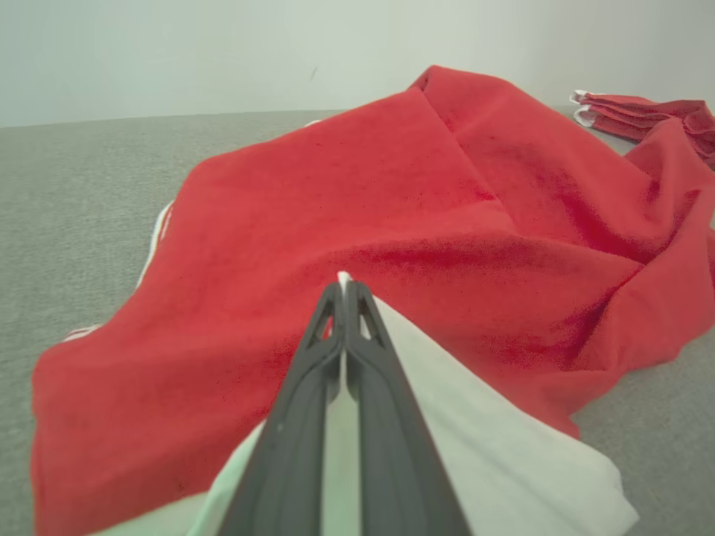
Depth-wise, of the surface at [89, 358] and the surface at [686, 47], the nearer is the surface at [89, 358].
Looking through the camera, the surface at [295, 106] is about 536 millimetres away.
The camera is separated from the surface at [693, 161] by 241 millimetres.
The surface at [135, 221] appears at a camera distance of 187 millimetres.
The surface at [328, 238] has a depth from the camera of 156 millimetres.
